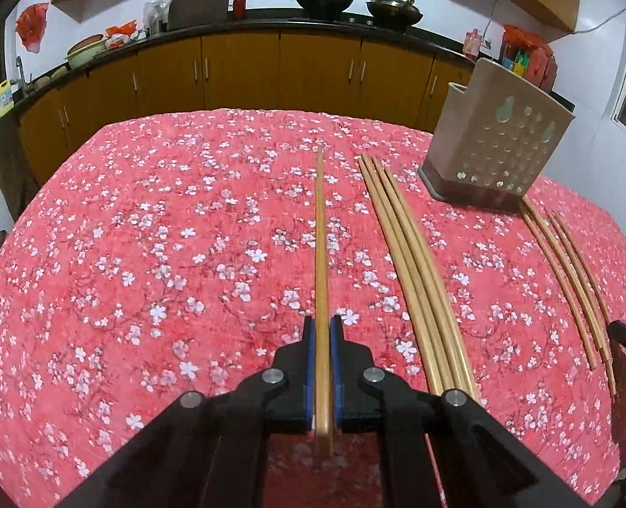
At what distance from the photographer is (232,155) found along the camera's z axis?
246 millimetres

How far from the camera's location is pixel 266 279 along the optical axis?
0.517 feet

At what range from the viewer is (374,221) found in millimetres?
201

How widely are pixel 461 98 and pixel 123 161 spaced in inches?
13.78

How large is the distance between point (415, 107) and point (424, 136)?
111.7 cm

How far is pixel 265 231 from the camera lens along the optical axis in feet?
0.599

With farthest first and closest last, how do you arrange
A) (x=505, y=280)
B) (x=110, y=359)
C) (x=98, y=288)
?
1. (x=505, y=280)
2. (x=98, y=288)
3. (x=110, y=359)

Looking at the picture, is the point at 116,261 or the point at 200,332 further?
the point at 116,261

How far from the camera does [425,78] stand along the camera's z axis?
41.15 inches

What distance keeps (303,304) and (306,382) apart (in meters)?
0.072

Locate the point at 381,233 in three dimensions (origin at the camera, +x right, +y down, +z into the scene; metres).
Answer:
(0.051, -0.015, 0.193)

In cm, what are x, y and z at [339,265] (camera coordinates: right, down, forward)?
(1.7, 0.7, 17.0)

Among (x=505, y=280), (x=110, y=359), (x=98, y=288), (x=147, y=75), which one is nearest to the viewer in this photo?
(x=110, y=359)

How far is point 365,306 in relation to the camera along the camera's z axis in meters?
0.152

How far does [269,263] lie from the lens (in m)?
0.165

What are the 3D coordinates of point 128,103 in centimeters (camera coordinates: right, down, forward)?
(-104.7, -84.8, 103.9)

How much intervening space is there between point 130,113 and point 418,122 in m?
1.635

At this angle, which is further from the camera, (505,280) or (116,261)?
(505,280)

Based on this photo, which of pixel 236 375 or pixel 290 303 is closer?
pixel 236 375

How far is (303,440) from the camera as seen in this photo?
0.331 feet

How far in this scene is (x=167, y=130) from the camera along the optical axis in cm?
28.4

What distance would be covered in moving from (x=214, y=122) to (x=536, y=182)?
50.9cm
